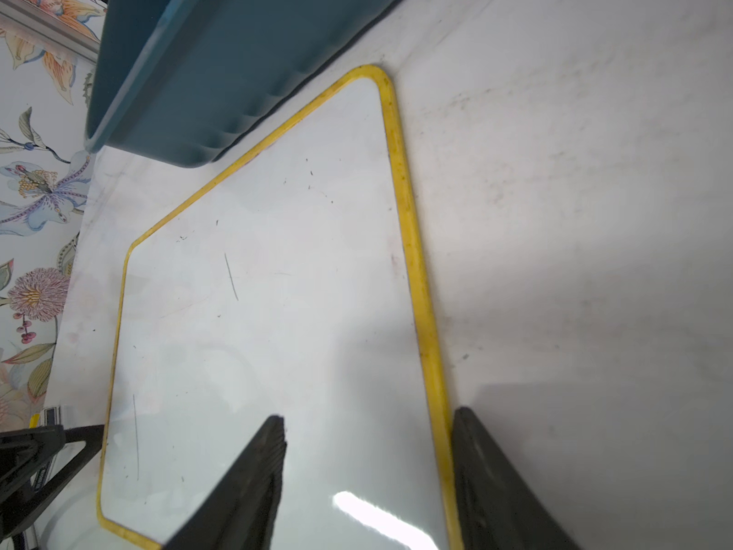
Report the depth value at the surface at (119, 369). About 309 millimetres.
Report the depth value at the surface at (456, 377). About 106 millimetres.
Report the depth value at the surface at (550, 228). About 95 millimetres.
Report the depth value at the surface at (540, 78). About 102 millimetres.
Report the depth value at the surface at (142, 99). About 169 millimetres.
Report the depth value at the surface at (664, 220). About 79 millimetres.
